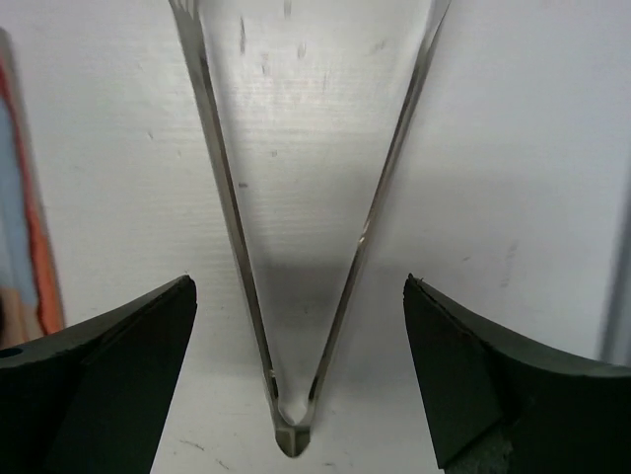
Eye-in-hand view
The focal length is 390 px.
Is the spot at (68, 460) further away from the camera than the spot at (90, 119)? Nope.
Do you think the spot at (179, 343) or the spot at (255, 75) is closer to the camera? The spot at (179, 343).
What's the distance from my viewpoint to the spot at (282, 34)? 17.7 cm.
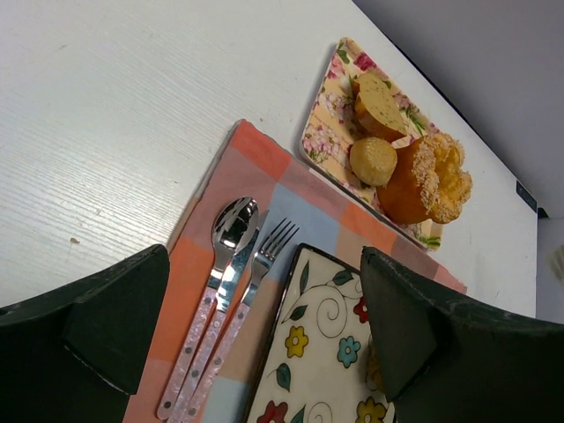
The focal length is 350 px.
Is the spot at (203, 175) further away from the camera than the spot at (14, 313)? Yep.
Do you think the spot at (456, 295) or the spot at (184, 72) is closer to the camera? The spot at (456, 295).
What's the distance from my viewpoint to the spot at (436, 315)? 7.8 cm.
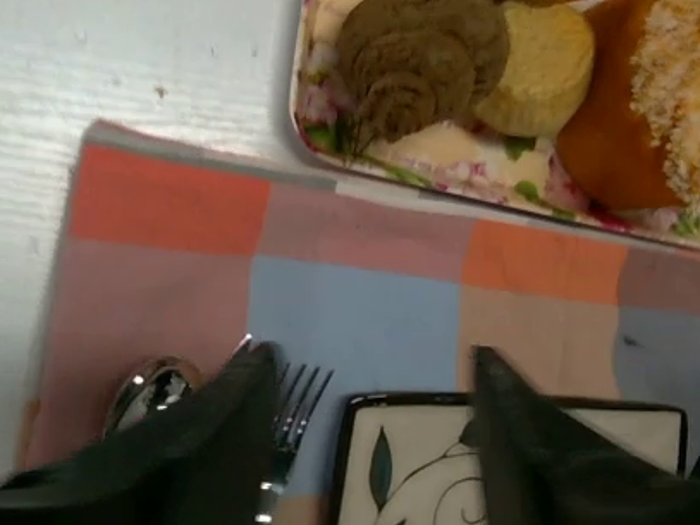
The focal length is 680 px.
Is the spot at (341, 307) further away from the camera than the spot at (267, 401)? Yep.
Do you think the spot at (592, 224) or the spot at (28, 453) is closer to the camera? The spot at (28, 453).
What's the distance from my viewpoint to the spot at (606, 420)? 34.9 cm.
